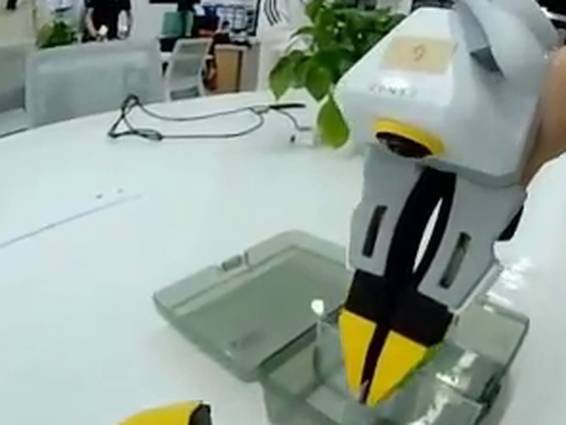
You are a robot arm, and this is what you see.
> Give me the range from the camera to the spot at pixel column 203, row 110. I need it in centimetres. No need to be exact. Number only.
105
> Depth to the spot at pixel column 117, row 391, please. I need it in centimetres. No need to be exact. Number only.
24
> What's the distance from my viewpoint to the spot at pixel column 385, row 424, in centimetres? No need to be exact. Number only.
22
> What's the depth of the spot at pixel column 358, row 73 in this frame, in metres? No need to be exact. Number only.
0.13
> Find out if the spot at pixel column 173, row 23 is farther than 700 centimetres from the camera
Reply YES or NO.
NO
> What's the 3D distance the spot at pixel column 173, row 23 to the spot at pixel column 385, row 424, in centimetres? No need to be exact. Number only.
390
